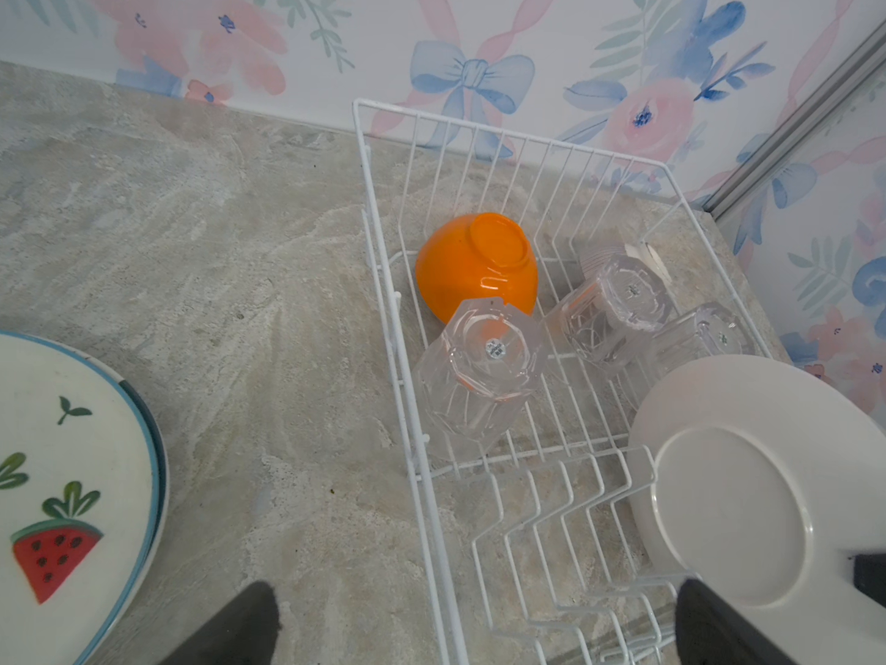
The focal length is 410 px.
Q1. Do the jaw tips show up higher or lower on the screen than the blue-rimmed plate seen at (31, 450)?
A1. lower

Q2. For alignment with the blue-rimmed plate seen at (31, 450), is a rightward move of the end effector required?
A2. no

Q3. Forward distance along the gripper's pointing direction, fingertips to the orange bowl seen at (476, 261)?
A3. 270 mm

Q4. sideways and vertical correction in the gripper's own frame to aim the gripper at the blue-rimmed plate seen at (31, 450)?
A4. left: 234 mm, down: 46 mm

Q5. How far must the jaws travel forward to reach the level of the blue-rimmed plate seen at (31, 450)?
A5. 117 mm

